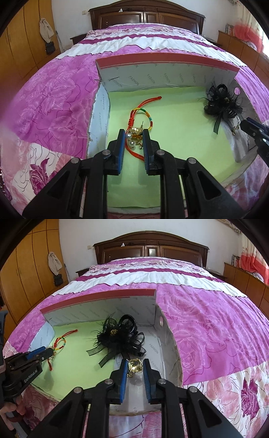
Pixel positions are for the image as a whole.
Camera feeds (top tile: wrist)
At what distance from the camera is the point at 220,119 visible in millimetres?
137

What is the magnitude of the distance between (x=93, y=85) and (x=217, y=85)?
10.34 inches

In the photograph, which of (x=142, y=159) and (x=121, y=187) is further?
(x=142, y=159)

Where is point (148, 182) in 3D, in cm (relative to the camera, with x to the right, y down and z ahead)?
(1.8, 8.6, 9.6)

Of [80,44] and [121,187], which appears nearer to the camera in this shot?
[121,187]

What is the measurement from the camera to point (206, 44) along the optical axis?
660 mm

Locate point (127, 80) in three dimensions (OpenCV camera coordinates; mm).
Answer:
(-8, -40, 149)

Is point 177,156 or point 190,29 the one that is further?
point 190,29

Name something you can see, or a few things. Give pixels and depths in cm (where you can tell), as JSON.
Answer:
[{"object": "pink flowered bedspread", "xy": [55, 104], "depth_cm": 16.9}, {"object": "gold flower earring", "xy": [136, 133], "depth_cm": 13.0}, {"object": "open cardboard box", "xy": [151, 77], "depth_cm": 15.0}, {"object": "red cord bracelet", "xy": [143, 111]}]

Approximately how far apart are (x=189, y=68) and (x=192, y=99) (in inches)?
2.49

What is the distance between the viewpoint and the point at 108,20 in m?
1.21

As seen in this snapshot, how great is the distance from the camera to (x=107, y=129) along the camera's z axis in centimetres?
14.5

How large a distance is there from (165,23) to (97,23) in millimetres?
1142

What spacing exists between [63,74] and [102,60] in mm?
233

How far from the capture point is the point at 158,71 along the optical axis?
14.1 cm

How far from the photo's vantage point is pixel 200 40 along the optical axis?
0.78 meters

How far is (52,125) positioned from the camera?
0.15 metres

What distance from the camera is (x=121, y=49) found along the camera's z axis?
1.104 feet
